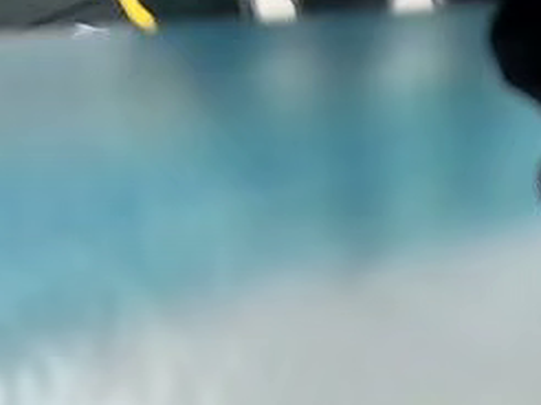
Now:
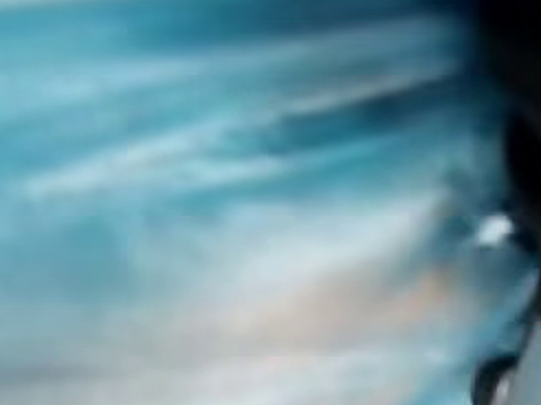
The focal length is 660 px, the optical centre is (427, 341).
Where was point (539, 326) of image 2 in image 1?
on the gripper
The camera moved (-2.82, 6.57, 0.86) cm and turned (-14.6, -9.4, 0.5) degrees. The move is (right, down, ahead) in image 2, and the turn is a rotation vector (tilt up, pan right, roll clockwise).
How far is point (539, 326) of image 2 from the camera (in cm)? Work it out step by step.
In image 1: it moves with the camera, so can't triangulate
Estimated depth: about 11.8 cm
